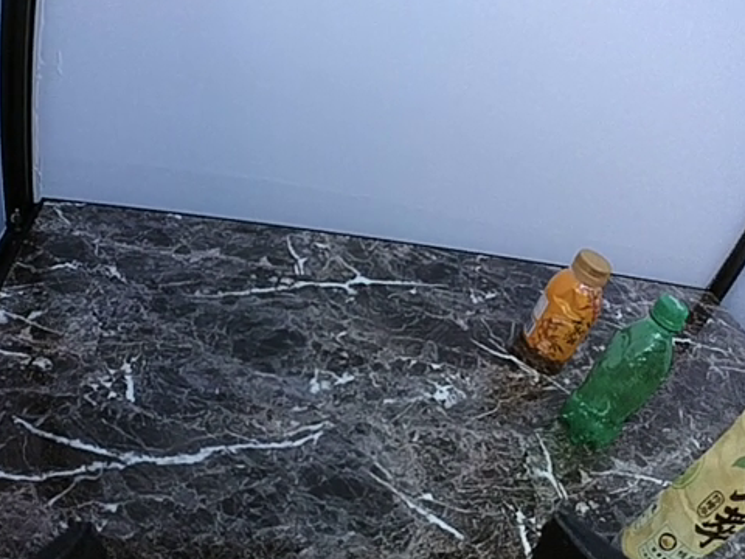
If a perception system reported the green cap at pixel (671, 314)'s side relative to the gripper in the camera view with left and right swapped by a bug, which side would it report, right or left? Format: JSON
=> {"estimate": "left"}
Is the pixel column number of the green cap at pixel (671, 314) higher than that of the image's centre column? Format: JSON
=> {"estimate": "yes"}
